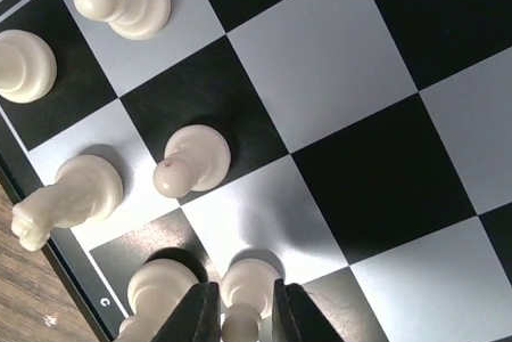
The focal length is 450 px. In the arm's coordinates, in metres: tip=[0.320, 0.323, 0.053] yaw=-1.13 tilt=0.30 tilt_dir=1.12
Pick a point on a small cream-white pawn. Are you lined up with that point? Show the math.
Small cream-white pawn: pixel (242, 302)
Spot straight below the gripper: (245, 308)
Offset right in the picture ≈ 0.000 m
Offset up in the picture ≈ -0.001 m
Picture right, in the arm's axes = (cos(yaw), sin(yaw)) = (cos(-1.13), sin(-1.13)) = (0.427, -0.904)
Picture up, in the arm's axes = (-sin(yaw), cos(yaw)) = (0.904, 0.427)
Move = offset right * picture right + offset up * picture up = 0.000 * (0.427, -0.904) + (-0.001) * (0.904, 0.427) = (-0.001, 0.000) m
Goal = tip + move = (0.320, 0.323) + (-0.001, 0.000) = (0.319, 0.323) m
Length of the move = sqrt((-0.001)^2 + 0.000^2) = 0.001 m
Lined up (within 0.02 m)? 0.001 < 0.02, so yes
